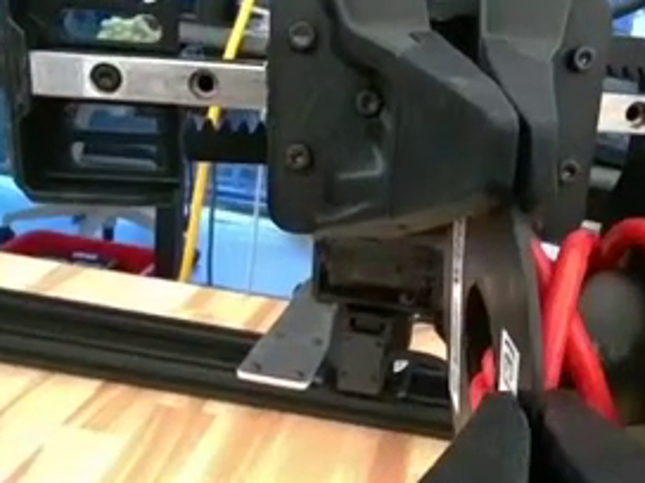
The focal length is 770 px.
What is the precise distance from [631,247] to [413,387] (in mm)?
433

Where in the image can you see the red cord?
(567,311)

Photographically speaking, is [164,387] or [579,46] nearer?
[579,46]

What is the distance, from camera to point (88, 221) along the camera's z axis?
3023 millimetres

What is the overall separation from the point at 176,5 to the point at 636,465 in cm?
14.6

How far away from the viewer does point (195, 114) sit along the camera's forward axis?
18.4 centimetres

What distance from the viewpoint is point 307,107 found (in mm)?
161

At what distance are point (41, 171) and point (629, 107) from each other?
0.457 feet

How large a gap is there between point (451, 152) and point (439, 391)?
1.464 feet

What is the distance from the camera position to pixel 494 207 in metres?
0.111

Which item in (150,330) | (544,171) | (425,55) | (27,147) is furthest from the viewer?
(150,330)

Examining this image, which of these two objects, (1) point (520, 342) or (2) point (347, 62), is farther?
(2) point (347, 62)

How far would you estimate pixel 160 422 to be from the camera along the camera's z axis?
514mm

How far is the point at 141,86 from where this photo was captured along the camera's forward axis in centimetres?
17.7

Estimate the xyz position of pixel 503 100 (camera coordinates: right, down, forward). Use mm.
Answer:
(26, -20, 107)

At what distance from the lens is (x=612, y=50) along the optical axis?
0.607 ft

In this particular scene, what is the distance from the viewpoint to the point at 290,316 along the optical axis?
2.064 ft

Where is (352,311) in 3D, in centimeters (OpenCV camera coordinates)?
(2.1, 4.7, 51.3)
